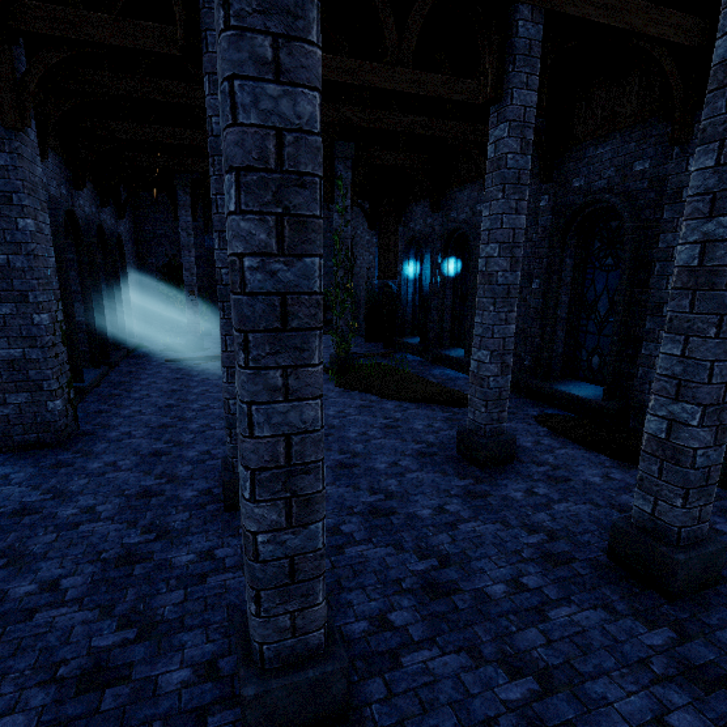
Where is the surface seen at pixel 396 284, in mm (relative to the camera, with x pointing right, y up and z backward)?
(1417, 3461, -18538)

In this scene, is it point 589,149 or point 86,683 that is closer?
point 86,683

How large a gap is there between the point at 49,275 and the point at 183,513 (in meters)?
5.23

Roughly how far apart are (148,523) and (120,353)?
400 inches

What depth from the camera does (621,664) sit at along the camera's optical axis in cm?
340

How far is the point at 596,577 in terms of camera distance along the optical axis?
4419 millimetres

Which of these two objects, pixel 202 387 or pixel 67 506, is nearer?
pixel 67 506

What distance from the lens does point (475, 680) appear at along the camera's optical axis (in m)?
3.23

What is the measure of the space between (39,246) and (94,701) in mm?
7082

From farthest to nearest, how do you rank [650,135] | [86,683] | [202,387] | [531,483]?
[202,387] > [650,135] > [531,483] > [86,683]

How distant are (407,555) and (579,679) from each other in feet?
6.22

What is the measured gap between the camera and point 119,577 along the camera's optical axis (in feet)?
13.9

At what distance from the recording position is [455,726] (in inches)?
113

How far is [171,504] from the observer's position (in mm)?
5654

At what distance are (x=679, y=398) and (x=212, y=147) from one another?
5.46 m

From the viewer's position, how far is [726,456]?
6.98m

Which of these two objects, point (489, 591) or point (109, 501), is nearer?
point (489, 591)

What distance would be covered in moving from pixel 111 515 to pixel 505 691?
492 centimetres

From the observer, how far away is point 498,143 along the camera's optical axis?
6185 mm

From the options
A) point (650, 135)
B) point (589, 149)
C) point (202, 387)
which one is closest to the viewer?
point (650, 135)

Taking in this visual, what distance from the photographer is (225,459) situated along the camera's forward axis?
5901mm

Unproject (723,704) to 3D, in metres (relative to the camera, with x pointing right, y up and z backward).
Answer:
(2.65, -2.52, -3.11)

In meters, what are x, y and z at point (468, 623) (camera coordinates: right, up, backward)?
(0.95, -2.36, -3.78)
